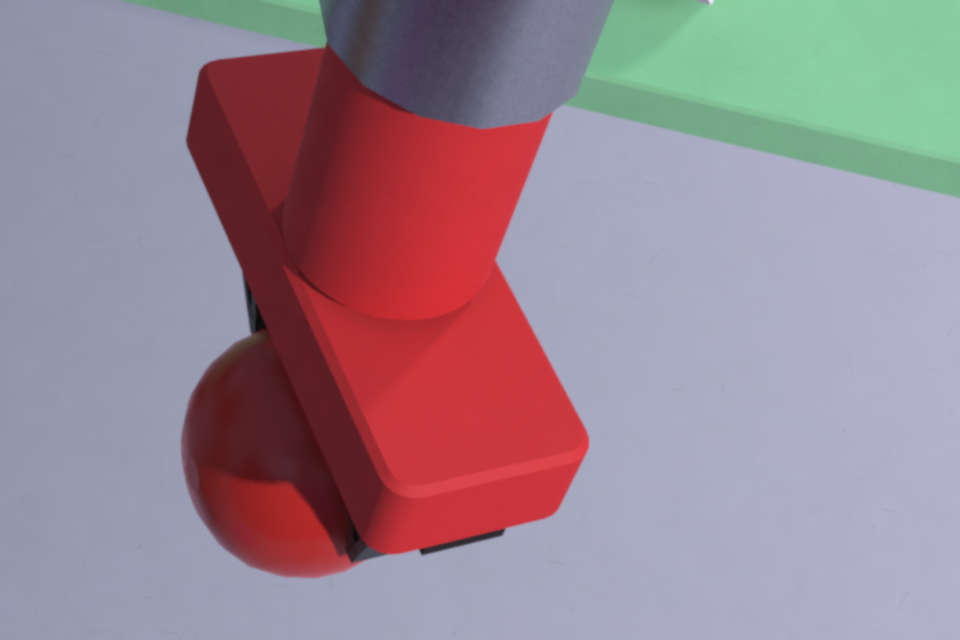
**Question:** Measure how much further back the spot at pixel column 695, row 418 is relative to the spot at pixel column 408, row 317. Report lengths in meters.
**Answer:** About 1.386 m.

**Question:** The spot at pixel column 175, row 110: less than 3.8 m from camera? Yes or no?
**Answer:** Yes.

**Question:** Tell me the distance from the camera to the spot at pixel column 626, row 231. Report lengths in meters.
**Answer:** About 1.933 m.

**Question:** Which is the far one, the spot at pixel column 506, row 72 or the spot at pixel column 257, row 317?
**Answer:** The spot at pixel column 257, row 317.

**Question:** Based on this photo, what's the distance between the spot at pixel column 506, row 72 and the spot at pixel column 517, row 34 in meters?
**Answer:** About 0.010 m.

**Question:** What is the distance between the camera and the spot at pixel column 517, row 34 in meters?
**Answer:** About 0.368 m.

